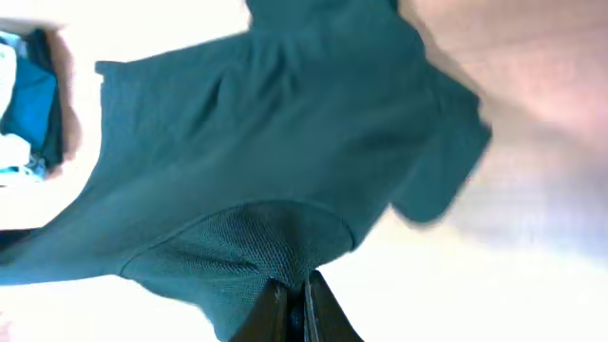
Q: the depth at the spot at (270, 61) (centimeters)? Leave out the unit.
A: 41.4
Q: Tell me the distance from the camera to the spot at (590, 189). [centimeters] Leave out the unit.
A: 30.2
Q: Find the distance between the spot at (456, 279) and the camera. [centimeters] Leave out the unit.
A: 34.7
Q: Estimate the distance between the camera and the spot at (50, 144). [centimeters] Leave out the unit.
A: 58.6
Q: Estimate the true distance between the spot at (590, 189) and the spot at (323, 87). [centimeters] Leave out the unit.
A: 29.6
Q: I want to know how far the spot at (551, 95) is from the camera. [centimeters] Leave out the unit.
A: 31.3
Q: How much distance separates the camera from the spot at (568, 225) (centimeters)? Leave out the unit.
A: 30.9
